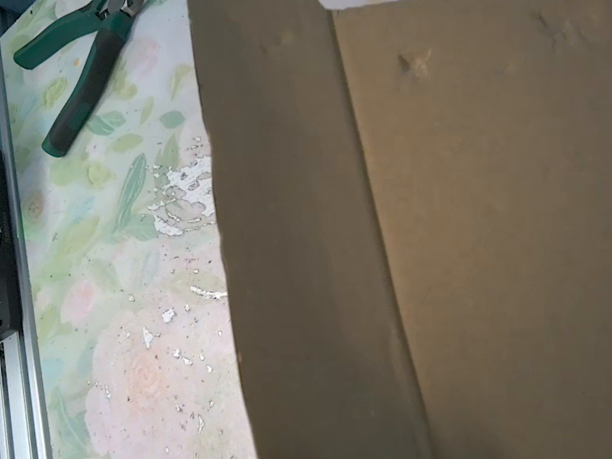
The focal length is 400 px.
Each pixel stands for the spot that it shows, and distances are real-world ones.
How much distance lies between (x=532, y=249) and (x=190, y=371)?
0.764 ft

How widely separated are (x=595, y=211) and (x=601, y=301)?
25mm

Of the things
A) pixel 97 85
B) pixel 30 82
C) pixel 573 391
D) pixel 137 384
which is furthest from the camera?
pixel 30 82

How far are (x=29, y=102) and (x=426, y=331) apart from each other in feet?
1.604

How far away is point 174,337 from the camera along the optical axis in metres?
0.288

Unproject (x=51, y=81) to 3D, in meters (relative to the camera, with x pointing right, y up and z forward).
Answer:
(-0.271, 0.145, 0.424)

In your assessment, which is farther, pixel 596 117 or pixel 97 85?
pixel 97 85

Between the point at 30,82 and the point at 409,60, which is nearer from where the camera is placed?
the point at 409,60

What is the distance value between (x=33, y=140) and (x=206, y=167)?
23.6 centimetres

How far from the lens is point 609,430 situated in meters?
0.112

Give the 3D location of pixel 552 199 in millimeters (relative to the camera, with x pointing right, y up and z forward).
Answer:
(75, 8, 127)

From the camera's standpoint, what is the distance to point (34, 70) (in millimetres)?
443

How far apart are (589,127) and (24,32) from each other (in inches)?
22.24

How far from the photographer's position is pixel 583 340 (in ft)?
0.385

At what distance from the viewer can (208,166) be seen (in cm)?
31.3

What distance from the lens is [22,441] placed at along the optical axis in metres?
0.326

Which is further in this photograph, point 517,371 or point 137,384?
point 137,384

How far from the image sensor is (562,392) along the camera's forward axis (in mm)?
114

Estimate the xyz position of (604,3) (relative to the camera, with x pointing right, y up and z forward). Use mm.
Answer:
(103, 73, 149)

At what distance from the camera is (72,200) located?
36.9cm

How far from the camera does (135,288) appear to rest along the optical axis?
1.032 ft

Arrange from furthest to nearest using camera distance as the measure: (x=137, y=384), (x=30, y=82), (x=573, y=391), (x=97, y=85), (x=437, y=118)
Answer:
1. (x=30, y=82)
2. (x=97, y=85)
3. (x=137, y=384)
4. (x=437, y=118)
5. (x=573, y=391)

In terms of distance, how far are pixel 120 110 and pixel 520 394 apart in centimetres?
37.5
